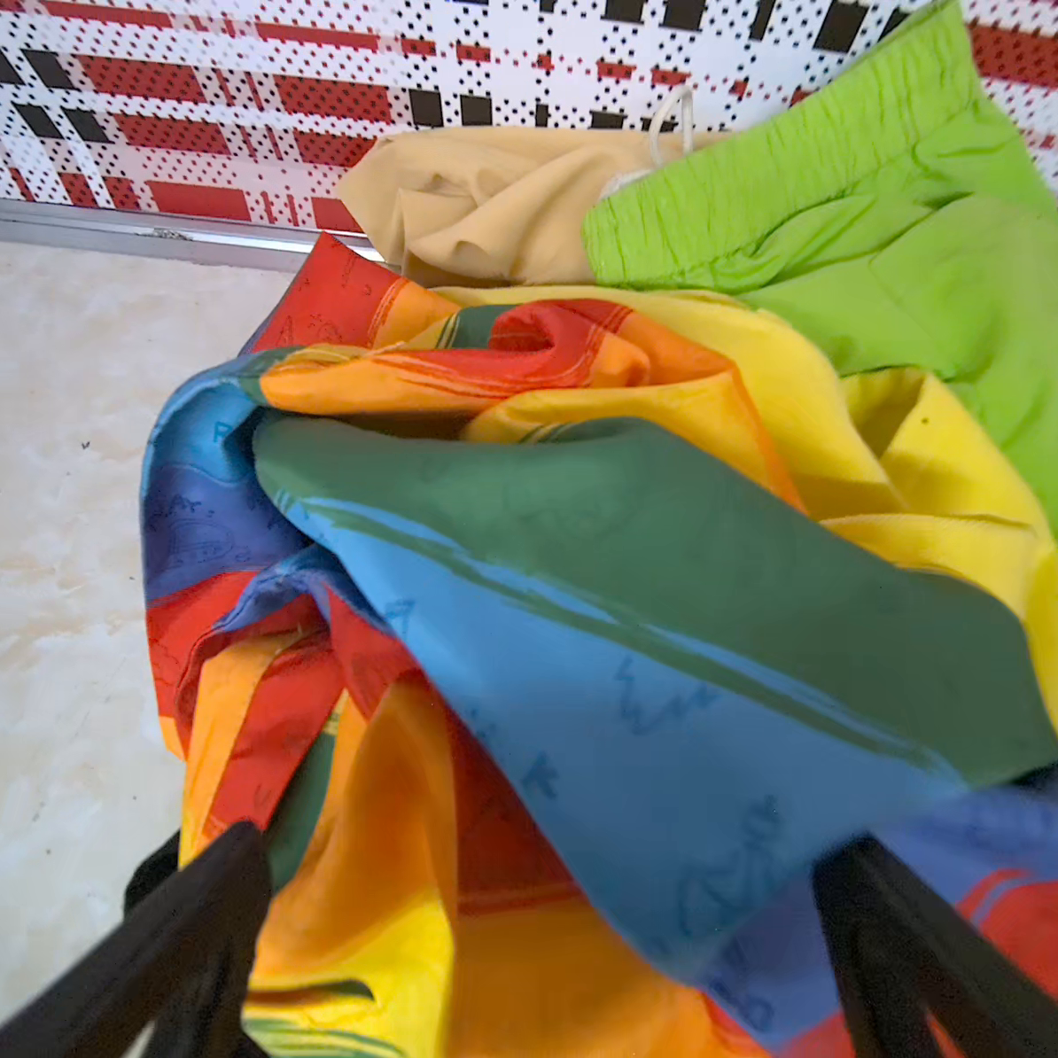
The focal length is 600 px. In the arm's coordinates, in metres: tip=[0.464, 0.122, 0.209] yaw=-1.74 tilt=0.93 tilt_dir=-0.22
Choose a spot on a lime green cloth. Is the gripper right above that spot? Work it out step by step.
Lime green cloth: at (870, 215)
Going straight down, the gripper lands at: (532, 854)
Error right in the picture: about 0.176 m
Error up in the picture: about 0.264 m
Picture right, in the arm's axes = (cos(yaw), sin(yaw)) = (cos(-1.74), sin(-1.74)) = (-0.168, -0.986)
Picture up, in the arm's axes = (-sin(yaw), cos(yaw)) = (0.986, -0.168)
Move = error right * picture right + error up * picture up = 0.176 * (-0.168, -0.986) + 0.264 * (0.986, -0.168) = (0.231, -0.218) m
New position = tip + move = (0.464, 0.122) + (0.231, -0.218) = (0.695, -0.096) m
Distance to move = sqrt(0.231^2 + (-0.218)^2) = 0.318 m
Lined up (within 0.02 m)? 0.318 >= 0.02, so no
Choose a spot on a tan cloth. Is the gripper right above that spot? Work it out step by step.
Tan cloth: at (475, 227)
Going straight down, the gripper lands at: (532, 854)
Error right in the picture: about -0.026 m
Error up in the picture: about 0.290 m
Picture right, in the arm's axes = (cos(yaw), sin(yaw)) = (cos(-1.74), sin(-1.74)) = (-0.168, -0.986)
Picture up, in the arm's axes = (-sin(yaw), cos(yaw)) = (0.986, -0.168)
Move = error right * picture right + error up * picture up = -0.026 * (-0.168, -0.986) + 0.290 * (0.986, -0.168) = (0.290, -0.023) m
New position = tip + move = (0.464, 0.122) + (0.290, -0.023) = (0.754, 0.099) m
Distance to move = sqrt(0.290^2 + (-0.023)^2) = 0.291 m
Lined up (within 0.02 m)? 0.291 >= 0.02, so no
